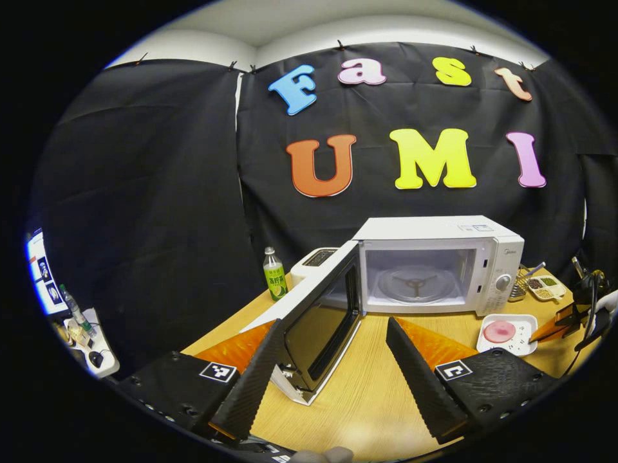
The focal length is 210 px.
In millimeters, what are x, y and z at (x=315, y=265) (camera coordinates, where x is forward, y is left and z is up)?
(535, -15, -103)

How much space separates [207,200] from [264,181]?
0.27m

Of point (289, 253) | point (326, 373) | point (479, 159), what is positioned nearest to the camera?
point (326, 373)

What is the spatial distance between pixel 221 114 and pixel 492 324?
1305 mm

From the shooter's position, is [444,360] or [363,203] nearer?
[444,360]

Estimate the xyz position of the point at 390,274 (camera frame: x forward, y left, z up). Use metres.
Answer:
(0.603, -0.256, -0.156)

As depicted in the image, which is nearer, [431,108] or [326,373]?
[326,373]

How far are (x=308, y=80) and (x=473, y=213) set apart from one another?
3.384 ft

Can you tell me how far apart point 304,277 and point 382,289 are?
0.765 feet

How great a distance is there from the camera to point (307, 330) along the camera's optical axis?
24.4 cm

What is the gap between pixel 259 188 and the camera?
0.89 m

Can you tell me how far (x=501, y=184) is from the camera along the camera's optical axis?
54.2 centimetres

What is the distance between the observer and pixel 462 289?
0.41m

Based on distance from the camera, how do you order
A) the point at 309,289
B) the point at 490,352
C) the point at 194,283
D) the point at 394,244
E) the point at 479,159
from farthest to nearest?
the point at 194,283 > the point at 479,159 > the point at 394,244 > the point at 309,289 > the point at 490,352

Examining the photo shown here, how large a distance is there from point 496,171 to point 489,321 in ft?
2.25

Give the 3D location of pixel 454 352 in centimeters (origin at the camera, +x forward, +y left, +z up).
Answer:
(7.2, -7.5, -7.6)

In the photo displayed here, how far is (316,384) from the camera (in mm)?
256

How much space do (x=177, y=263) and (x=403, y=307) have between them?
85.2 cm

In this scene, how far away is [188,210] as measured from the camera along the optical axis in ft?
2.48

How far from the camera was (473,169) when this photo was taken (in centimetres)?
59.7

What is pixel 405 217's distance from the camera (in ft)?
2.27

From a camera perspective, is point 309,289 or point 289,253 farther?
point 289,253

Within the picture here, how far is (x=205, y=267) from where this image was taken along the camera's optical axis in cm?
81.7
